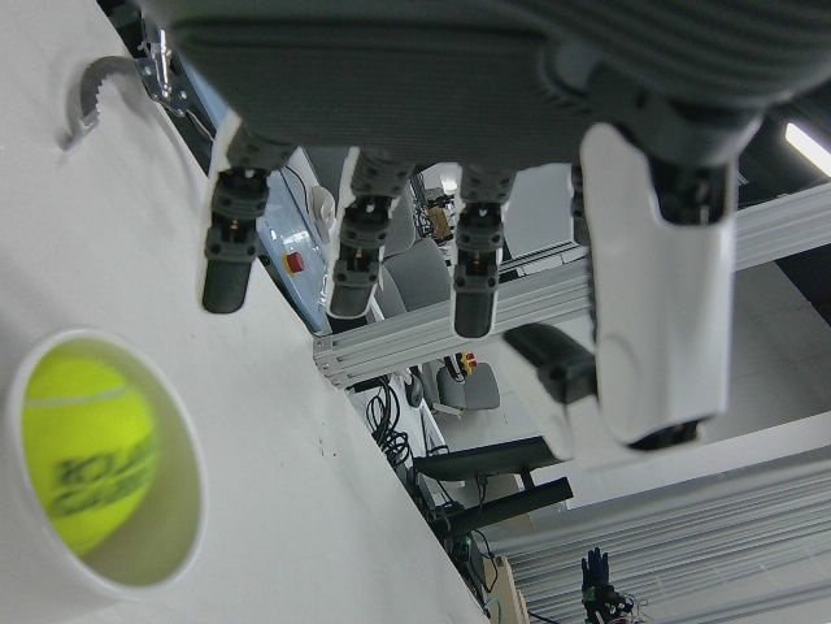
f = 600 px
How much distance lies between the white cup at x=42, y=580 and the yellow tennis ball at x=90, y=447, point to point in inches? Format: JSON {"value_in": 1.8}
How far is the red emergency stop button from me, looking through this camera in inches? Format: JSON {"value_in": 33.6}
